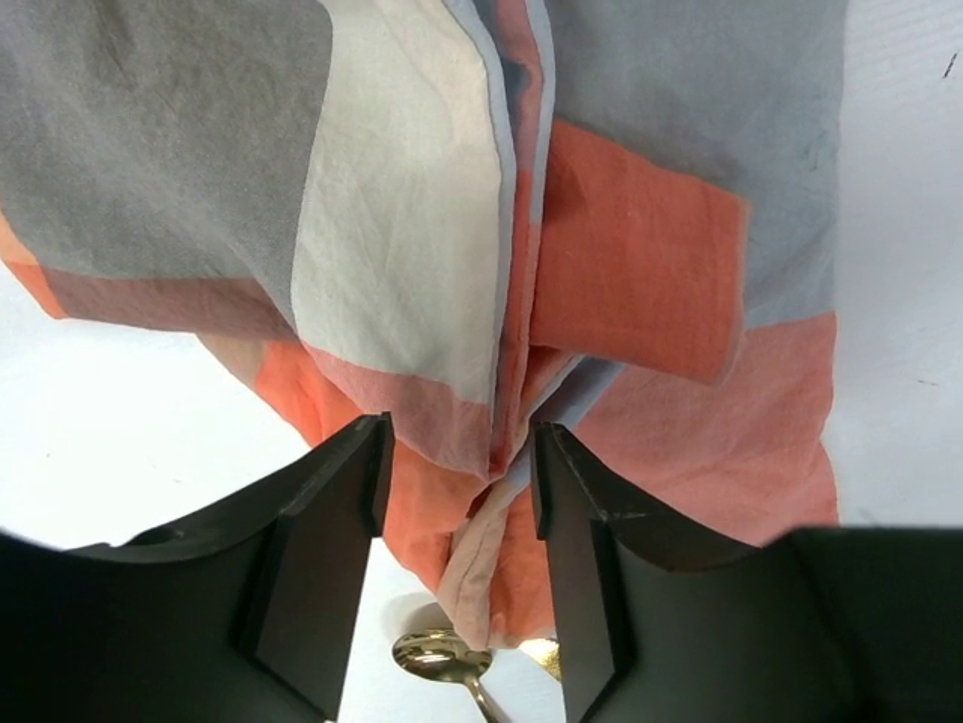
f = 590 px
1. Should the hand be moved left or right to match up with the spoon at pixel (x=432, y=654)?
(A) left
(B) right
A
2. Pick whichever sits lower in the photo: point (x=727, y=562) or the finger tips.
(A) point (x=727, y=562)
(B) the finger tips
A
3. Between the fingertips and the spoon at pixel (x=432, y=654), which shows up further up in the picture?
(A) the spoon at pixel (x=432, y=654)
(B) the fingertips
B
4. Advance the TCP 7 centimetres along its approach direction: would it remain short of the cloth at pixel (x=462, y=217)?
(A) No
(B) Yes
A
